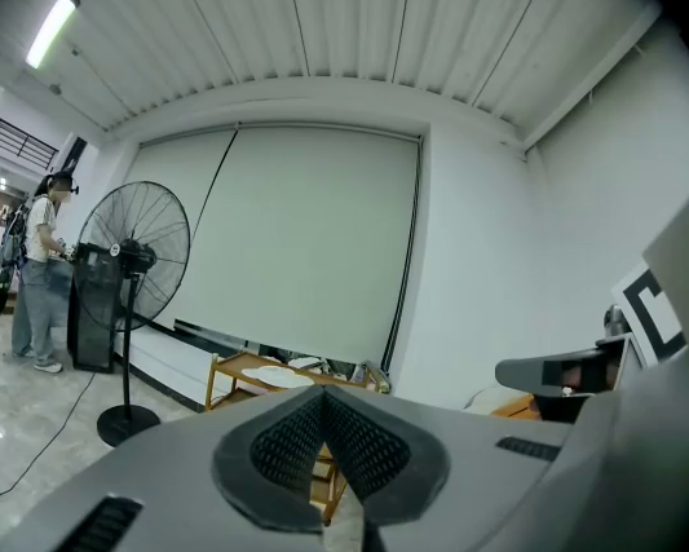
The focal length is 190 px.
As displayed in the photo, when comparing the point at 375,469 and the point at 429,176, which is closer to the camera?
the point at 375,469

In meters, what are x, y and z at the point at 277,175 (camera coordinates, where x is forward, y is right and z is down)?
(1.445, -0.528, -0.829)

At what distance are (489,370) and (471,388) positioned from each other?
17.3 centimetres

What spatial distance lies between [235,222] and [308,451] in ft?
5.34

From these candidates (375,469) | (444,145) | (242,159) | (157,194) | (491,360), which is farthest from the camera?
(242,159)

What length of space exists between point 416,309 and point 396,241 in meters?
0.55

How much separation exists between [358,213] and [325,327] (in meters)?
0.86

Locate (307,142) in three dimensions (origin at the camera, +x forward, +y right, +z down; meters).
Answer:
(1.495, -0.298, -1.150)

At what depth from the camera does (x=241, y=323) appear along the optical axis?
1283mm

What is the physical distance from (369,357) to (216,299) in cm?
122.5

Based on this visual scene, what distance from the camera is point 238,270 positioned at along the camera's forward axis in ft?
4.36

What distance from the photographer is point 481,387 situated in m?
1.05

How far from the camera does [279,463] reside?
2.27 inches

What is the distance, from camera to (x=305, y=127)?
151.6 cm

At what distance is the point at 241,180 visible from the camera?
1437mm

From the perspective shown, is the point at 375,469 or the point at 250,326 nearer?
the point at 375,469

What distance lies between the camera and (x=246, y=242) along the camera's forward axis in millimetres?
1359

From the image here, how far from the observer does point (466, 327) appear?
3.574ft

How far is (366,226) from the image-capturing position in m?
1.41

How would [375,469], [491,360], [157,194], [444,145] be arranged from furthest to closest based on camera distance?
[444,145] > [491,360] > [157,194] > [375,469]

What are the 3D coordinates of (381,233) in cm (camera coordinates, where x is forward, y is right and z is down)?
(140.7, 27.3, -31.0)

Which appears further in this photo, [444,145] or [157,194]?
[444,145]

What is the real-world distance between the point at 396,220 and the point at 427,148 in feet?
2.13
